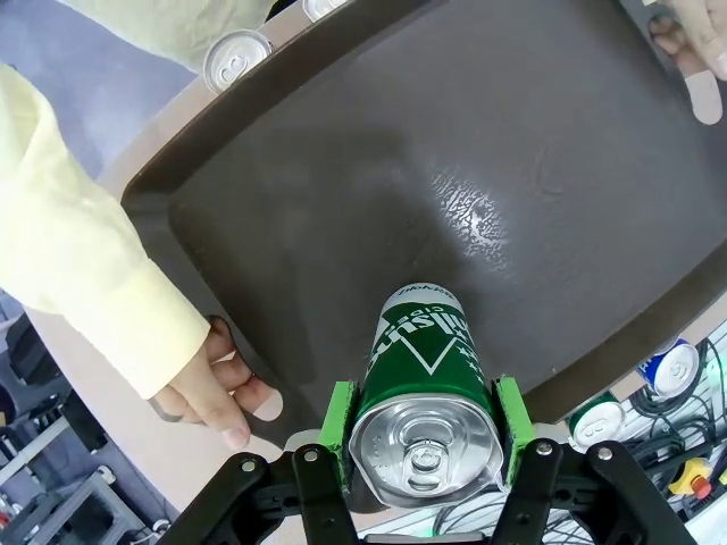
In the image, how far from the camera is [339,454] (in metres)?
0.113

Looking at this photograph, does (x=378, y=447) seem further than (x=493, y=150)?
No

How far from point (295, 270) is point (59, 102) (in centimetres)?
163.7

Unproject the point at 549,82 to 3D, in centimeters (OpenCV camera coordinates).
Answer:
(12.5, -13.1, 23.5)

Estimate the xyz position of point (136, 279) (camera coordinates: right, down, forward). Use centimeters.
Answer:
(-12.7, 0.1, 20.8)

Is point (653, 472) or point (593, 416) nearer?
point (593, 416)

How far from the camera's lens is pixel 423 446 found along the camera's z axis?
0.114 m

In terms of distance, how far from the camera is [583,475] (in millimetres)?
90

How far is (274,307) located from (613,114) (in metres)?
0.281

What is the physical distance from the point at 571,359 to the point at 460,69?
0.734 feet

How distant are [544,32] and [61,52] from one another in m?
1.783

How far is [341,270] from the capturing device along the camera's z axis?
11.02 inches

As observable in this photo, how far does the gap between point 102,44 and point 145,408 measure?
4.579 ft

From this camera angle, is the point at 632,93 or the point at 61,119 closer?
the point at 632,93

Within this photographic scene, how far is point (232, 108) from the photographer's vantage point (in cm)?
23.5

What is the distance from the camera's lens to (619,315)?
0.270 meters

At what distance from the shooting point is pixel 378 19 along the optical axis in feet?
0.742

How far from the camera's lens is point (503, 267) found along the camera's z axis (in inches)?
10.64

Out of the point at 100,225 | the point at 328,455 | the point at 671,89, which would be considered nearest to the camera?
the point at 328,455

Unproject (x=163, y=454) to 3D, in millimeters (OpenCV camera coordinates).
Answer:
(-295, 262, 522)

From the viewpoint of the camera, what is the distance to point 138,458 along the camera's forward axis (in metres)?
0.533

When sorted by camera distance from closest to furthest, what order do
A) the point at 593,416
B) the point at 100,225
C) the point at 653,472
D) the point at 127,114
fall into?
the point at 100,225
the point at 593,416
the point at 653,472
the point at 127,114

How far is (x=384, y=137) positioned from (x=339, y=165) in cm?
3.5
